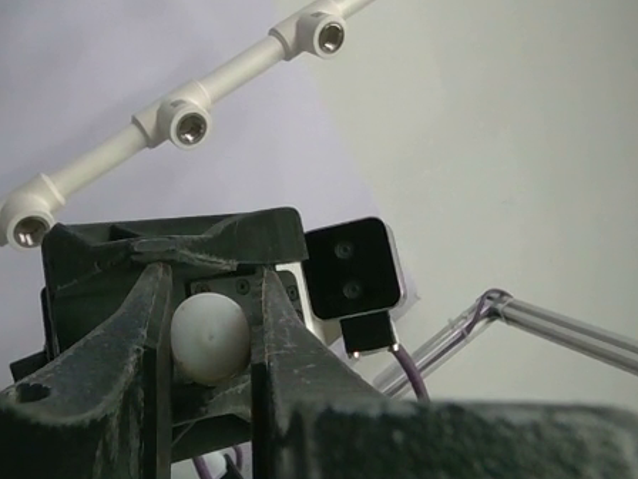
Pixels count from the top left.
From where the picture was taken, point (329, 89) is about 98.6cm away.
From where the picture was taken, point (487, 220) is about 117.3cm away.
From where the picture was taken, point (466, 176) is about 113.7cm away.
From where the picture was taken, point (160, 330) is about 11.2cm away.
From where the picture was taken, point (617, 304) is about 135.6cm away.
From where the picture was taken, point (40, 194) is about 46.8cm away.
